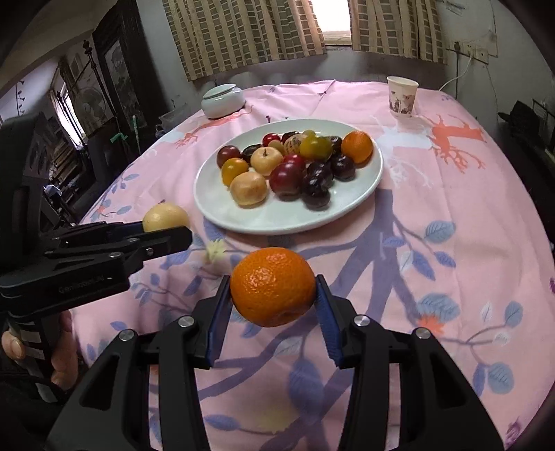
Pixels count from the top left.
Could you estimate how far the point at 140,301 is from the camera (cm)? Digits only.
20.3
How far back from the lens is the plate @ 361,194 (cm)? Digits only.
20.7
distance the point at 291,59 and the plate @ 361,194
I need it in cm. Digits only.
115.6
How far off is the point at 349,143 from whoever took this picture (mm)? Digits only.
248
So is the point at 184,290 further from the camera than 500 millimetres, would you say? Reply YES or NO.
NO.
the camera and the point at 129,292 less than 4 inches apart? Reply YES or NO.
NO.
